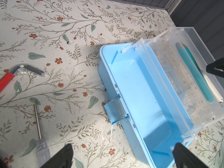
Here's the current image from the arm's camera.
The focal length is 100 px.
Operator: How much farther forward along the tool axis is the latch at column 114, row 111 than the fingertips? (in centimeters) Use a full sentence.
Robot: Measured along the approach axis, the fingertips are short of the latch at column 114, row 111 by 12.4 cm.
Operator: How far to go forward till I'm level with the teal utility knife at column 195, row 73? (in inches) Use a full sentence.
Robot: The approach-axis offset between the TCP and the teal utility knife at column 195, row 73 is 6.9 in.
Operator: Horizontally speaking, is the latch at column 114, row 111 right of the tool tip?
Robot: no
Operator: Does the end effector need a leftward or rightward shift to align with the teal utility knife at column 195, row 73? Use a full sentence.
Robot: To center on the teal utility knife at column 195, row 73, the arm must translate right.
